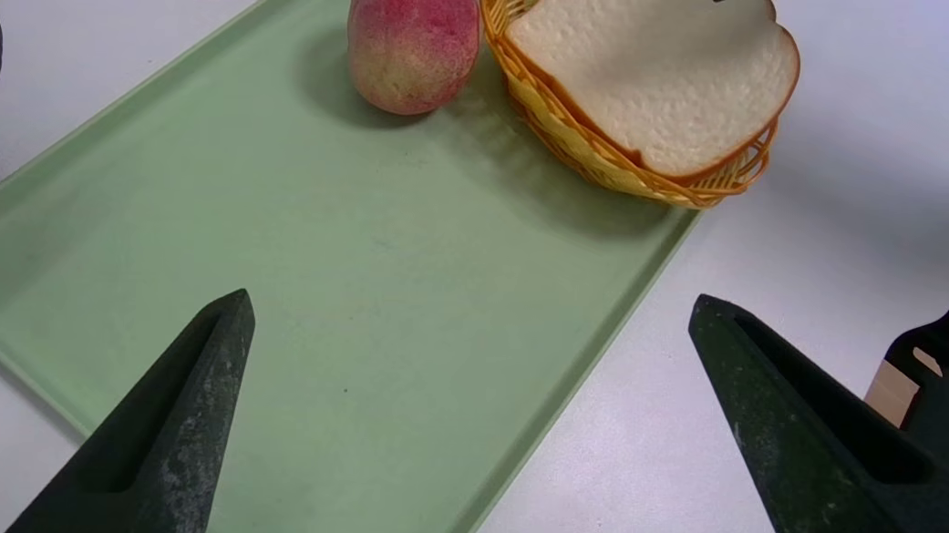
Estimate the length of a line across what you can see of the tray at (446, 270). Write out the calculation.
Actual size ≈ 27.2 cm
Edge pixels: (100, 114), (532, 448)
Size in pixels = sqrt((532 - 100)^2 + (448 - 114)^2) = 546 px
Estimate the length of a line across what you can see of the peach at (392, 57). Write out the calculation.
Actual size ≈ 6.4 cm
Edge pixels: (348, 57), (475, 57)
Size in pixels = 475 - 348 = 127 px
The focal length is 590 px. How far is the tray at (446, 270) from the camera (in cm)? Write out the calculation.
Depth = focal length * actual size / size in pixels = 590 * 27.2 / 546 = 29.4 cm
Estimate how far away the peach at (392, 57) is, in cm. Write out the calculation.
Depth = focal length * actual size / size in pixels = 590 * 6.4 / 127 = 29.7 cm
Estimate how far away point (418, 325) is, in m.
0.30
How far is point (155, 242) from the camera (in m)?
0.28
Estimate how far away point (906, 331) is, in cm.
35.9
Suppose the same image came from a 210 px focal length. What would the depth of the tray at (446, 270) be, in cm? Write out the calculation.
Depth = focal length * actual size / size in pixels = 210 * 27.2 / 546 = 10.5 cm
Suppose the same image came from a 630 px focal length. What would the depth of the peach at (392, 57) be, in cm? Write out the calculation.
Depth = focal length * actual size / size in pixels = 630 * 6.4 / 127 = 31.7 cm
